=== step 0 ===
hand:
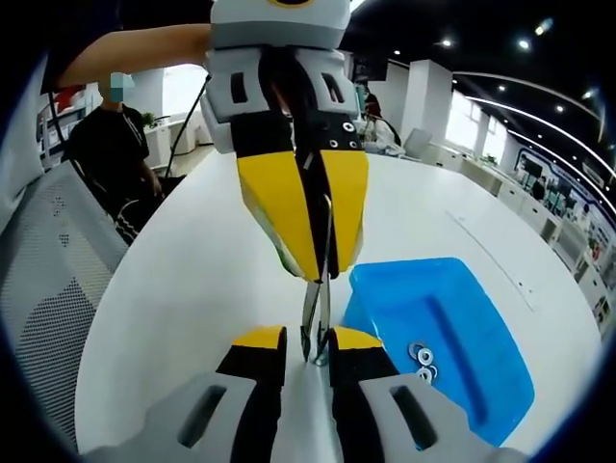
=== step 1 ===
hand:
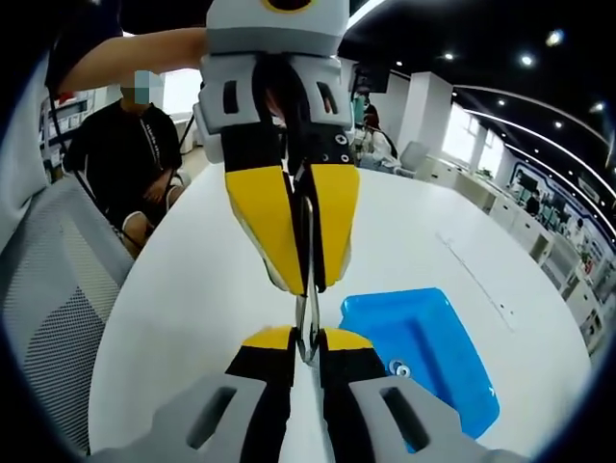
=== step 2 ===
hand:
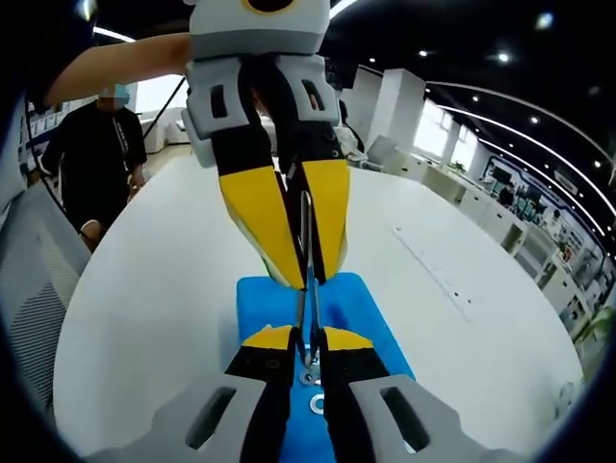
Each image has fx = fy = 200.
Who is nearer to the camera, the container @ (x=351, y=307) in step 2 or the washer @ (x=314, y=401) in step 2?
The washer
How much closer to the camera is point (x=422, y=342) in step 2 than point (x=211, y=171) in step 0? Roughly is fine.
24cm
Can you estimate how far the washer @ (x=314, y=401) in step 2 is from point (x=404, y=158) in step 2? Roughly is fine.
399cm
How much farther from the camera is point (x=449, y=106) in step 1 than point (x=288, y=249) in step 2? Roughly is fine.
283cm
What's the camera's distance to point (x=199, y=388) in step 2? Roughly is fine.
4cm
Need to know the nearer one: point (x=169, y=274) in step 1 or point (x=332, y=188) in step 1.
Point (x=332, y=188) in step 1
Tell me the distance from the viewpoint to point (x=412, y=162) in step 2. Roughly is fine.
295cm
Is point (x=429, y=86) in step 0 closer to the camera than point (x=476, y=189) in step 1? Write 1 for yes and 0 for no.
0
